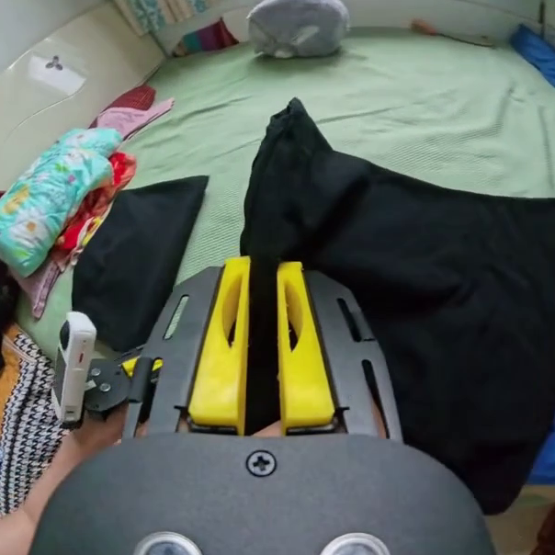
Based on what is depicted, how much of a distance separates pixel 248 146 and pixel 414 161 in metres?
0.347

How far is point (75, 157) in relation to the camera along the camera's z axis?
0.514 m

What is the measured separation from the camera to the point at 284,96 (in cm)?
60.0

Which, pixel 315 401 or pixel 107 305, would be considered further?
pixel 107 305

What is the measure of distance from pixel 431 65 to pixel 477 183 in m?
0.539

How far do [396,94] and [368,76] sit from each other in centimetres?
13.5

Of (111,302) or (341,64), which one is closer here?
(111,302)

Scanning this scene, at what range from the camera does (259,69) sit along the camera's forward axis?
731 mm

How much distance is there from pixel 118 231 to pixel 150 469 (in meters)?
0.534

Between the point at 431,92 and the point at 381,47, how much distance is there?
1.266 ft

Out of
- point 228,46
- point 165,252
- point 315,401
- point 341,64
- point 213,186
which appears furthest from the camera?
point 228,46

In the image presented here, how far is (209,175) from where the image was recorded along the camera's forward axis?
51.0 centimetres

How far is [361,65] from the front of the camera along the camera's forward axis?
60.9 centimetres

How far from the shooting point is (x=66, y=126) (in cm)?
67.9

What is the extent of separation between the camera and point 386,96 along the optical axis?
51.3 centimetres

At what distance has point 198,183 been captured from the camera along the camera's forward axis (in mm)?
460

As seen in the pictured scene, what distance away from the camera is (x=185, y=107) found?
0.720 m

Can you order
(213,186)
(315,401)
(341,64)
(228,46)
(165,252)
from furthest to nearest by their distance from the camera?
(228,46) → (341,64) → (213,186) → (165,252) → (315,401)

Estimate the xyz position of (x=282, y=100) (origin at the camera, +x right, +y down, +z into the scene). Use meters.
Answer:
(0.016, -0.472, 0.590)

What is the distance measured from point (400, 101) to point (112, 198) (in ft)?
2.593

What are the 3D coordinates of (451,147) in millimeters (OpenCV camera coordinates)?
(334, -243, 385)

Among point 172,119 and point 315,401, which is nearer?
point 315,401

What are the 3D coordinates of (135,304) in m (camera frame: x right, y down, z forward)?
(-0.238, 0.047, 0.390)
